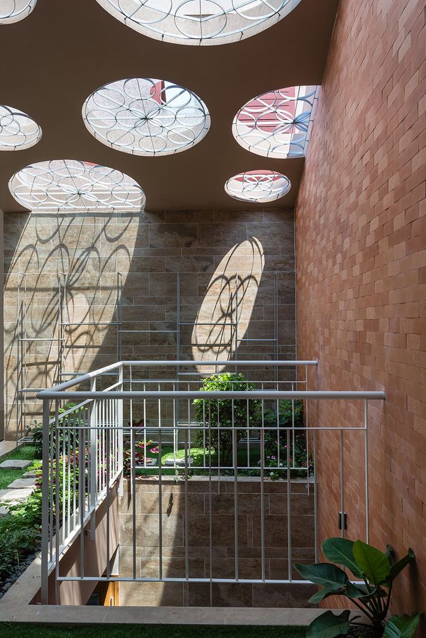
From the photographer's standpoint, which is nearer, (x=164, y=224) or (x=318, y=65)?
(x=318, y=65)

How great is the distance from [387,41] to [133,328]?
5.06m

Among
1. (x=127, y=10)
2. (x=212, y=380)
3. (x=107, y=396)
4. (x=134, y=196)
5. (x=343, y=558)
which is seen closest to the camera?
(x=343, y=558)

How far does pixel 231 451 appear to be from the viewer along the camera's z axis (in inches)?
214

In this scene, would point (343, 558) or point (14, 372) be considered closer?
point (343, 558)

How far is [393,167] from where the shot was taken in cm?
240

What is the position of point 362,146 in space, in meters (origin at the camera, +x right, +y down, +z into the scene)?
(0.89, -1.02, 3.01)

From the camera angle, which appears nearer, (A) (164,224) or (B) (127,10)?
(B) (127,10)

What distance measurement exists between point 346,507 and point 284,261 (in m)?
3.98

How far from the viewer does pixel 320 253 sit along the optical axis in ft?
15.3

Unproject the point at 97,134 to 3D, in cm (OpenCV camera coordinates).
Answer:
(-125, -200, 546)

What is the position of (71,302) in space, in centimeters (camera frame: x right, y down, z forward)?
(-196, -23, 702)

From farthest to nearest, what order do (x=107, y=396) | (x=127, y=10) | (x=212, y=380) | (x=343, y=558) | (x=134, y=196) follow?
(x=134, y=196)
(x=212, y=380)
(x=127, y=10)
(x=107, y=396)
(x=343, y=558)

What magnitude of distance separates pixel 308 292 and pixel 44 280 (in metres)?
3.70

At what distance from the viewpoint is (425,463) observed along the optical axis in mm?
1972

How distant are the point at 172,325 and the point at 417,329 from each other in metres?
5.02

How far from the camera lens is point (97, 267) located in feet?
22.9

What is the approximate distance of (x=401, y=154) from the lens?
228cm

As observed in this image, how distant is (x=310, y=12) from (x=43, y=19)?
207 cm

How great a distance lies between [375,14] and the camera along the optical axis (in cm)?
276

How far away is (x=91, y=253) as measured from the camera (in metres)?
6.99

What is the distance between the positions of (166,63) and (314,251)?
2208 millimetres

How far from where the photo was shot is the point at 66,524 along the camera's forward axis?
341cm
